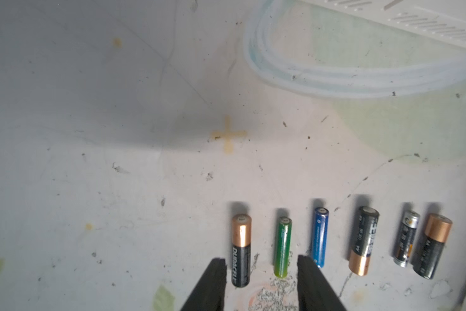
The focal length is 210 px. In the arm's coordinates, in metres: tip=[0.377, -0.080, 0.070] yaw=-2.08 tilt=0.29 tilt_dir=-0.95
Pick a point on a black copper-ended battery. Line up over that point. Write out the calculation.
Black copper-ended battery: at (241, 220)
Where the gripper would land: (251, 195)
Error right in the image ≈ -0.007 m
Error up in the image ≈ -0.013 m
Image right, in the arm's axes = (cos(yaw), sin(yaw)) = (cos(-2.08), sin(-2.08)) = (-0.487, -0.873)
Image up, in the arm's axes = (-sin(yaw), cos(yaw)) = (0.873, -0.487)
Move = error right · image right + error up · image up = -0.007 · (-0.487, -0.873) + (-0.013) · (0.873, -0.487) = (-0.008, 0.012) m
New position = tip + move = (0.377, -0.080) + (-0.008, 0.012) = (0.369, -0.068) m
Distance to move = √((-0.008)² + 0.012²) = 0.014 m
Already lined up (within 0.02 m)? 0.014 < 0.02, so yes
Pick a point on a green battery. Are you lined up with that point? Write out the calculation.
Green battery: at (283, 233)
Where the gripper would land: (251, 195)
Error right in the image ≈ 0.023 m
Error up in the image ≈ -0.024 m
Image right, in the arm's axes = (cos(yaw), sin(yaw)) = (cos(-2.08), sin(-2.08)) = (-0.487, -0.873)
Image up, in the arm's axes = (-sin(yaw), cos(yaw)) = (0.873, -0.487)
Move = error right · image right + error up · image up = 0.023 · (-0.487, -0.873) + (-0.024) · (0.873, -0.487) = (-0.032, -0.008) m
New position = tip + move = (0.377, -0.080) + (-0.032, -0.008) = (0.345, -0.088) m
Distance to move = √((-0.032)² + (-0.008)²) = 0.033 m
Lined up (within 0.02 m)? 0.033 ≥ 0.02, so no
